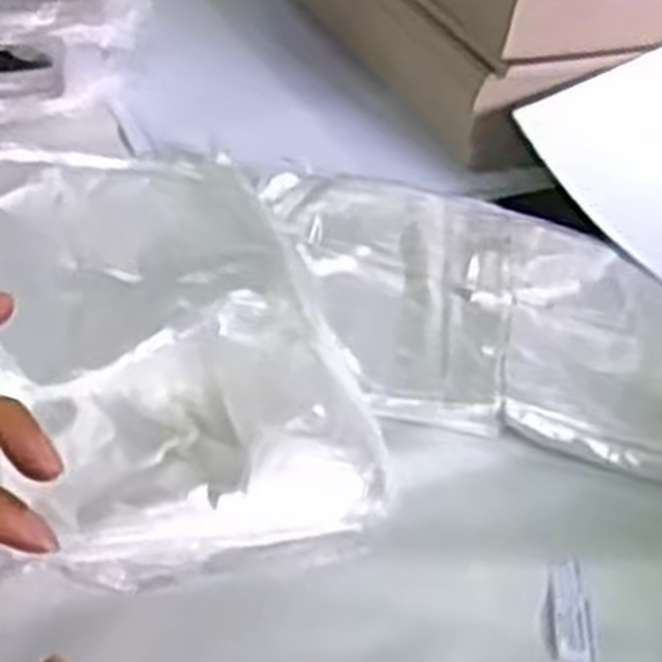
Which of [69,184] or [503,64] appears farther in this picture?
[503,64]

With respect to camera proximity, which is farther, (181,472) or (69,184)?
(69,184)

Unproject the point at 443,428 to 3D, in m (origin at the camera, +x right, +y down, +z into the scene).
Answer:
(0.085, 0.074, 0.990)

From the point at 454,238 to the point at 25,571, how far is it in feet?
1.742

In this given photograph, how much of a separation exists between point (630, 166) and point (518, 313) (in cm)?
54.8

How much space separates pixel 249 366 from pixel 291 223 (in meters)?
0.202

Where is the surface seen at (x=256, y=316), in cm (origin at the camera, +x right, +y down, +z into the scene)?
(-6.0, -1.2, 100.6)

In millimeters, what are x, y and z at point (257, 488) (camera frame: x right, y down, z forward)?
(-51, 108, 876)

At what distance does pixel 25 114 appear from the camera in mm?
1195

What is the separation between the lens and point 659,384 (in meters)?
1.080

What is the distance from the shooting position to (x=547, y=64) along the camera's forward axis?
49.91 inches

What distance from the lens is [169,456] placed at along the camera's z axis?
0.910 meters

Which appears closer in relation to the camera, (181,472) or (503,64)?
(181,472)

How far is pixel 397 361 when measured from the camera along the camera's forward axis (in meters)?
1.037

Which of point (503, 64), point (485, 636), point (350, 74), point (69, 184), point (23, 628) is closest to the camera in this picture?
point (23, 628)

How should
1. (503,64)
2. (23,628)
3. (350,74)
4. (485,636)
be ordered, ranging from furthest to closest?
(350,74) → (503,64) → (485,636) → (23,628)

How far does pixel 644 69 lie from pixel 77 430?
0.937m

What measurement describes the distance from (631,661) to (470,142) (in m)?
0.622

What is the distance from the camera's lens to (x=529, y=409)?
1005 millimetres

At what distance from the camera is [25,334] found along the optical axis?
3.189ft

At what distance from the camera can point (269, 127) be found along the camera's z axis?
4.612 ft

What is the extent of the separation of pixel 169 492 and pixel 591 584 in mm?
298

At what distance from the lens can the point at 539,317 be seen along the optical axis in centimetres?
110.6
